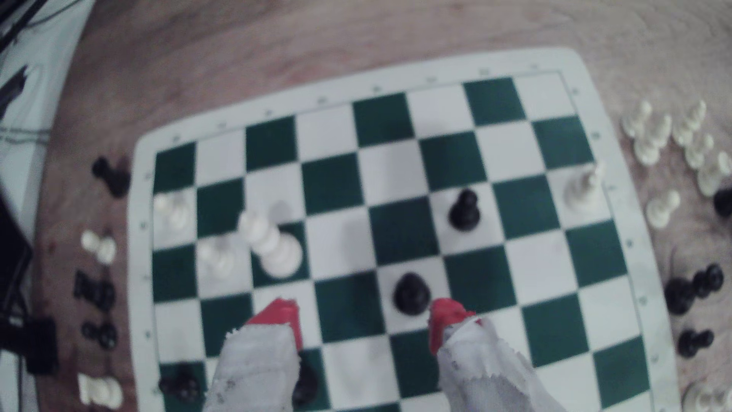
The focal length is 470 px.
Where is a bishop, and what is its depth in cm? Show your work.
Location: (411, 293)
Edge pixels: (403, 313), (421, 276)
Size in pixels = sqrt((421 - 403)^2 + (313 - 276)^2) = 41 px
Real size: about 2.2 cm
Depth = focal length * real size / size in pixels = 470 * 2.2 / 41 = 25.2 cm
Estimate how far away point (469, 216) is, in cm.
25.6
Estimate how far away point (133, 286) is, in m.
0.27
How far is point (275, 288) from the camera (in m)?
0.26
